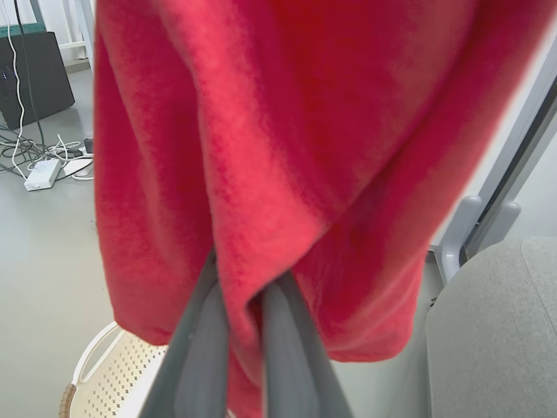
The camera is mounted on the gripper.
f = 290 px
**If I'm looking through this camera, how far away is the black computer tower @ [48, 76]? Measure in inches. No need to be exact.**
63 inches.

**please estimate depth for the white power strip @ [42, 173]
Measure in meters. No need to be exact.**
1.05 meters.

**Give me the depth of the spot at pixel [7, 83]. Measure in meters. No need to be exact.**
1.31 meters.

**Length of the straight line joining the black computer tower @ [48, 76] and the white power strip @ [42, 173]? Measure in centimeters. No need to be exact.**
100 centimeters.

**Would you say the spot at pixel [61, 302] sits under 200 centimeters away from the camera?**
Yep.

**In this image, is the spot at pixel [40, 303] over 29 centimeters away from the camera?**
Yep.

